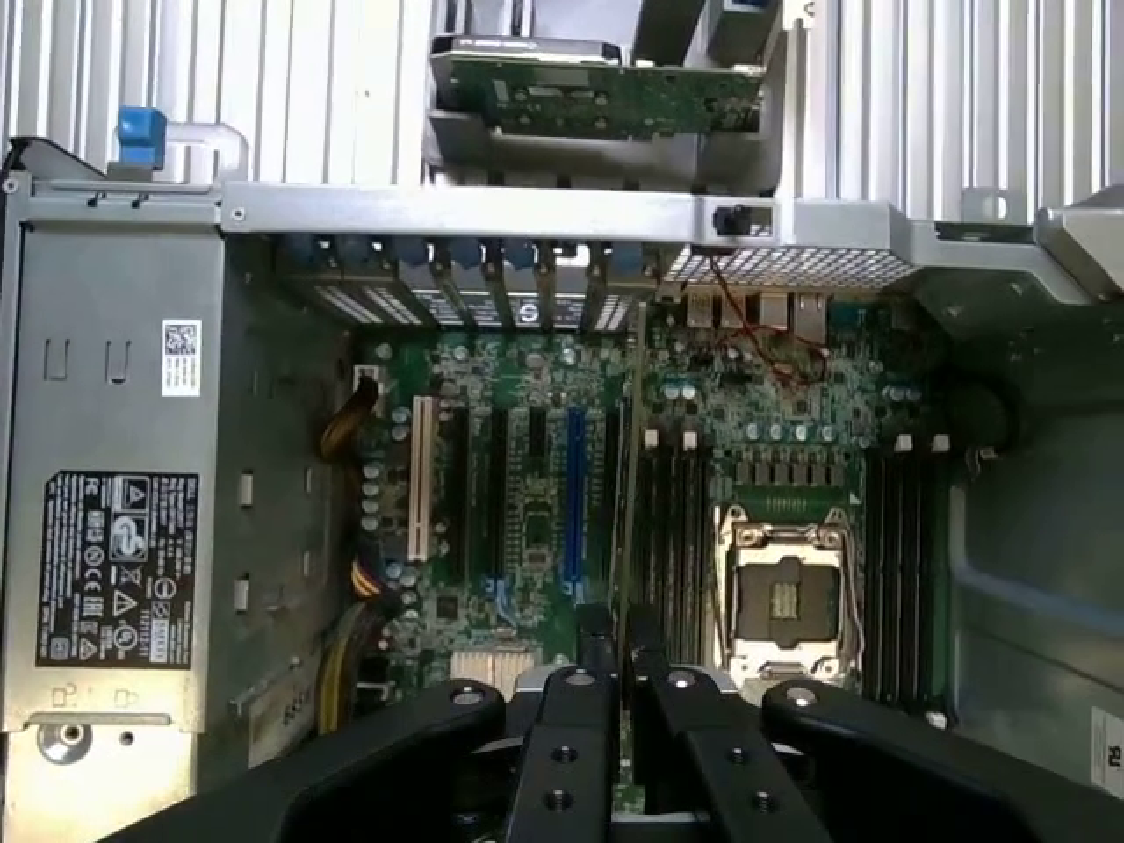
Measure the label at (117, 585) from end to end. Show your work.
Physical size ~ 6.3 cm
Opposite edges: (113, 666), (123, 473)
Apparent size = sqrt((123 - 113)**2 + (666 - 473)**2) = 193 px
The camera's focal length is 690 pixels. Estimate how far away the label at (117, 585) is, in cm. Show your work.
Depth = focal length * physical size / apparent size = 690 * 6.3 / 193 = 22.5 cm
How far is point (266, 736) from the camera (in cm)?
27.7
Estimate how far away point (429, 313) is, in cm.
34.0
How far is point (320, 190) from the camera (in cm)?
22.5
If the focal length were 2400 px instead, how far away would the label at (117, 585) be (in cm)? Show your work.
Depth = focal length * physical size / apparent size = 2400 * 6.3 / 193 = 78.3 cm
